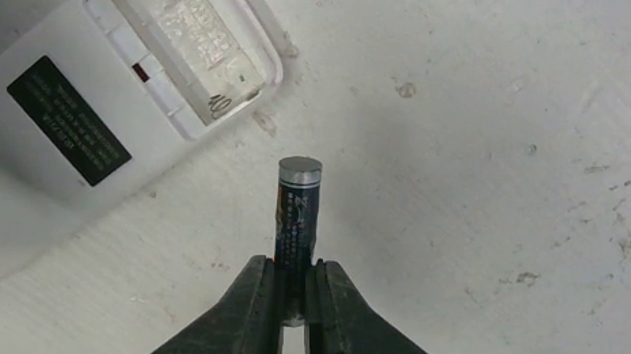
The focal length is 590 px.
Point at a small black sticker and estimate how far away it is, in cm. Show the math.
Position in the image: (44, 94)
Edge pixels: (26, 72), (111, 172)
Apparent size = sqrt((111 - 26)^2 + (172 - 72)^2) = 131 px
Actual size ≈ 3.6 cm
Distance = focal length * actual size / apparent size = 590 * 3.6 / 131 = 16.2 cm
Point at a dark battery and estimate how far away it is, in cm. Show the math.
Position in the image: (299, 170)
Edge pixels: (288, 324), (301, 158)
Apparent size = sqrt((301 - 288)^2 + (324 - 158)^2) = 167 px
Actual size ≈ 4.1 cm
Distance = focal length * actual size / apparent size = 590 * 4.1 / 167 = 14.5 cm
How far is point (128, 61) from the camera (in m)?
0.164
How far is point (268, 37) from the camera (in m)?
0.175
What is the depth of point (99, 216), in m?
0.183
